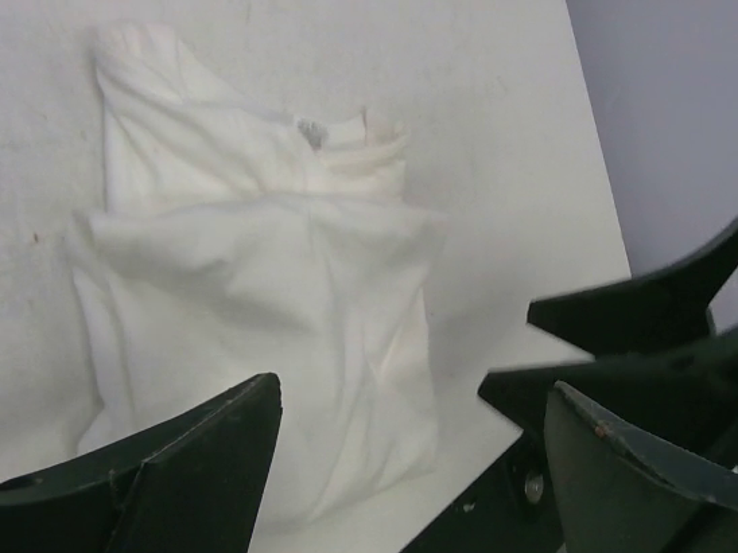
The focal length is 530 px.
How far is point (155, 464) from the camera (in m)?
0.084
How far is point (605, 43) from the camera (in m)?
0.667
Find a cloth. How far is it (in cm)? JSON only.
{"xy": [256, 245], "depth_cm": 26.5}
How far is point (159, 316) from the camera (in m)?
0.245
